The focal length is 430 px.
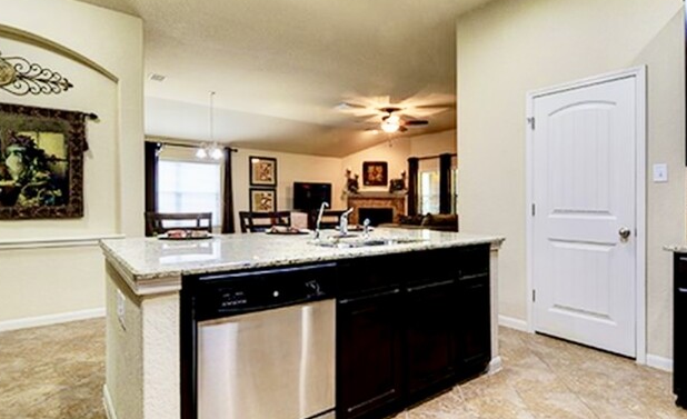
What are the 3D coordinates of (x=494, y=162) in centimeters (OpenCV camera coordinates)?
(139, -45, 394)

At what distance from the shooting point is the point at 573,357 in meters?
3.16

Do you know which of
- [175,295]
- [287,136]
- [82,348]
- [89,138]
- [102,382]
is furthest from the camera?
[287,136]

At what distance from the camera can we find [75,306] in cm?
408

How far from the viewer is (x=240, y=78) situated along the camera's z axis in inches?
246

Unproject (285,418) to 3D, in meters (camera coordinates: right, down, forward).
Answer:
(-0.24, 0.86, 1.87)

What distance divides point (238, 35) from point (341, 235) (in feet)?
10.2

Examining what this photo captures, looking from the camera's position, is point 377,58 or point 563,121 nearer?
point 563,121

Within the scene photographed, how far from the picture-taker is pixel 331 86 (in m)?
6.68

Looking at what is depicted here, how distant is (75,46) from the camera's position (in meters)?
3.84

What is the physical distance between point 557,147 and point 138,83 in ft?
13.0

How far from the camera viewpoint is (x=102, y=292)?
13.8ft

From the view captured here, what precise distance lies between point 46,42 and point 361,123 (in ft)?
21.9

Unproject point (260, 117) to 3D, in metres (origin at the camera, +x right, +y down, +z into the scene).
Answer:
(-1.69, -1.92, 8.62)

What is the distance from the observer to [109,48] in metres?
4.04

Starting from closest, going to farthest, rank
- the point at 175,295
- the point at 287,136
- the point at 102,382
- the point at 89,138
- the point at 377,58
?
the point at 175,295
the point at 102,382
the point at 89,138
the point at 377,58
the point at 287,136

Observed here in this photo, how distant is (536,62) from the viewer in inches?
140

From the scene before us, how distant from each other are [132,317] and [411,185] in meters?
9.77

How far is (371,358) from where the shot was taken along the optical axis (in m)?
2.18

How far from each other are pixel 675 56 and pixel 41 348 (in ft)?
16.3

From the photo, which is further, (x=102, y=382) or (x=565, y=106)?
(x=565, y=106)

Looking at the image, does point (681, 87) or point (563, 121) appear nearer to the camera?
point (681, 87)

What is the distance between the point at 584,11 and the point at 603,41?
1.00 feet
